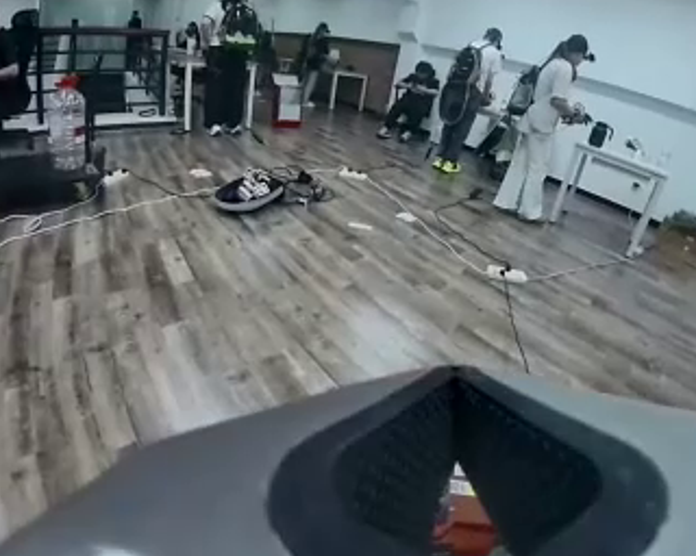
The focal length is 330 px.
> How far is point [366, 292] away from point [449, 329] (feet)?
1.3
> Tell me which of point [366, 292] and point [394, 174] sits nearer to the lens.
point [366, 292]
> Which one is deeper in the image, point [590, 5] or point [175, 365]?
point [590, 5]
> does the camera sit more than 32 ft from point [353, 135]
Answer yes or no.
no
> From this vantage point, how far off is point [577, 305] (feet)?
4.8
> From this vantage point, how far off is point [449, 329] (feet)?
4.3
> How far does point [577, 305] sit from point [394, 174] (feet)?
6.6
